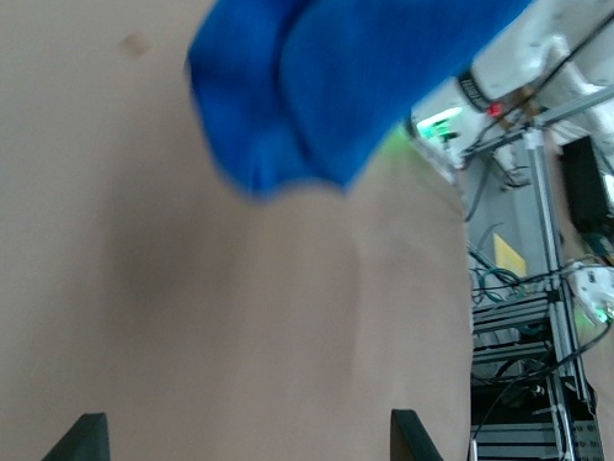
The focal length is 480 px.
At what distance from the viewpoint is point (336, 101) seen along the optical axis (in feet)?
0.973

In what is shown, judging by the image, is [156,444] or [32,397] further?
[156,444]

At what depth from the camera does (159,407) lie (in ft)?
1.389

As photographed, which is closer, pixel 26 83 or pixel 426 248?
pixel 26 83

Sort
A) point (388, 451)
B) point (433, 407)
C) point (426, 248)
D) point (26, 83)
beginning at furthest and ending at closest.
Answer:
point (426, 248), point (433, 407), point (388, 451), point (26, 83)

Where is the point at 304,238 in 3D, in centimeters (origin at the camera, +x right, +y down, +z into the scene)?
(-0.4, 1.1, 64.5)

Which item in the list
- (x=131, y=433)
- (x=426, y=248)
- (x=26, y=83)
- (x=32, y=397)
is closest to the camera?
(x=32, y=397)

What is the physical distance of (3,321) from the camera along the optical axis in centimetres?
35.4

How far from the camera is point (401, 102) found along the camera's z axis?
11.58 inches

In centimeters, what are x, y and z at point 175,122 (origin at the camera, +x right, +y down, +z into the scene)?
(-15.1, -12.4, 54.2)

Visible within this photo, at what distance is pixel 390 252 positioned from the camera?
2.601 ft

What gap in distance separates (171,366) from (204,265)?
0.375ft

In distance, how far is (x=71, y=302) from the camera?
0.396 m

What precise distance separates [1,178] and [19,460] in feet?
0.733

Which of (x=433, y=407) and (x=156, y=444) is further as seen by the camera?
(x=433, y=407)

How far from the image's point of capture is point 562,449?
1392 millimetres

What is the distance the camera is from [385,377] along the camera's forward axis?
0.680 m

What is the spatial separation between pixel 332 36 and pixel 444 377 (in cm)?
66.2

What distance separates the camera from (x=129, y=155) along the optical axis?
1.588ft

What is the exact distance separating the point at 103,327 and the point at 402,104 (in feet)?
1.016

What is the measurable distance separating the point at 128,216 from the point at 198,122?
16.4cm

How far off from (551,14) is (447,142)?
40.5cm

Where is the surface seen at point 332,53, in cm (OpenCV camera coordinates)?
(1.5, -10.4, 28.4)
